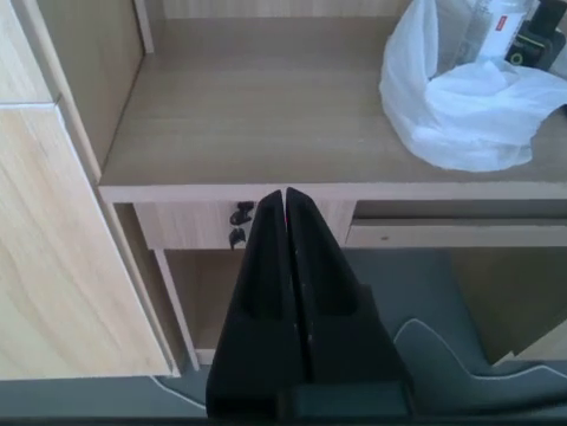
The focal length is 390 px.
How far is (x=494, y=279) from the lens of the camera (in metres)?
1.01

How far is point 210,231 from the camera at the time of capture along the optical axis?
1.724ft

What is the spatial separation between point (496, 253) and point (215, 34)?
833mm

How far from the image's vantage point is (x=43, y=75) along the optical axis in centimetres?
33.4

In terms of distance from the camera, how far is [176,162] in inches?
18.45

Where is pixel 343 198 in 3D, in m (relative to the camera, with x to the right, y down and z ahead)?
(0.072, -0.018, 0.482)

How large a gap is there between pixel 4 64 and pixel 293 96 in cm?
36.6

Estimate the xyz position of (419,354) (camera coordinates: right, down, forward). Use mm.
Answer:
(355, 369, 1047)

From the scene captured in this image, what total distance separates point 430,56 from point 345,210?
7.97 inches

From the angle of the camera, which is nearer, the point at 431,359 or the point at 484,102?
the point at 484,102

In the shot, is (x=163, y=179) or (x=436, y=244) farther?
(x=436, y=244)

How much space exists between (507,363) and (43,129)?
1.17m

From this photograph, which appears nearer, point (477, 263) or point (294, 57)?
point (294, 57)

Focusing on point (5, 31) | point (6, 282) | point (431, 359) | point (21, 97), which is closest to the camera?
point (5, 31)

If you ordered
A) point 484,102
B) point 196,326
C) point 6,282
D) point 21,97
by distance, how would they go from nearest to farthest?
point 21,97, point 484,102, point 6,282, point 196,326

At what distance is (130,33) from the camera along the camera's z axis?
0.55m

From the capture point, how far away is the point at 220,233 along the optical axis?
0.53m

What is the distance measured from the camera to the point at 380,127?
1.782 ft

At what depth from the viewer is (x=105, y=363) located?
2.608 ft

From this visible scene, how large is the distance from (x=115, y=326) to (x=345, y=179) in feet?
1.61

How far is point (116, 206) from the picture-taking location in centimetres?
48.1

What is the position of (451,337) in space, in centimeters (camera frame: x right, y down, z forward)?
(44.8, 33.4, 107.9)

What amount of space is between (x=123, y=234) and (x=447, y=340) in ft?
3.00
